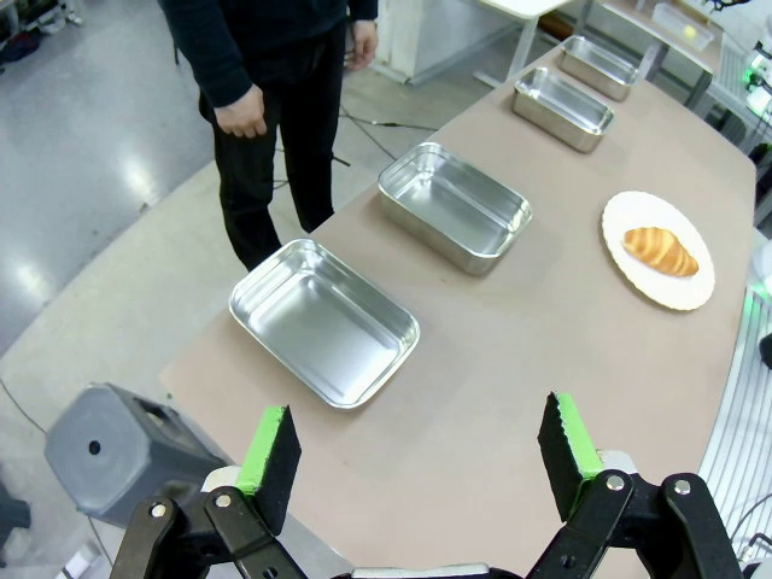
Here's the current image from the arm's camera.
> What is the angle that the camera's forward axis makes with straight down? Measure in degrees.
30
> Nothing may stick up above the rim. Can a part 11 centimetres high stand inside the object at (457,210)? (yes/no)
No
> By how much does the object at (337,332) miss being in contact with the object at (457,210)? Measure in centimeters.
10
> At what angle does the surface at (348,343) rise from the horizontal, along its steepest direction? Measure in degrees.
1
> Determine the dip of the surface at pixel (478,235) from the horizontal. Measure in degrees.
1
